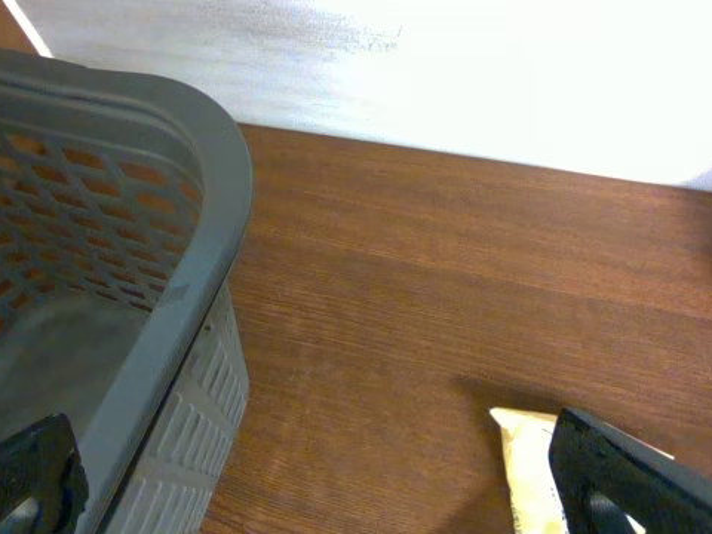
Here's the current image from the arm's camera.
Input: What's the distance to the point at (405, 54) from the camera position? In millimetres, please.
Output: Close to 461 millimetres.
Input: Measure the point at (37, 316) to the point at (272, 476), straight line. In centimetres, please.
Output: Around 25.3 centimetres, point to point.
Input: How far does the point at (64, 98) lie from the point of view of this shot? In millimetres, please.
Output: 206 millimetres, roughly.
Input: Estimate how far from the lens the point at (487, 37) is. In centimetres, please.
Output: I'd say 43.0 centimetres.
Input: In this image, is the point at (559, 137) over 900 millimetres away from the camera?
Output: no
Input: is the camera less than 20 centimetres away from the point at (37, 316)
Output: no
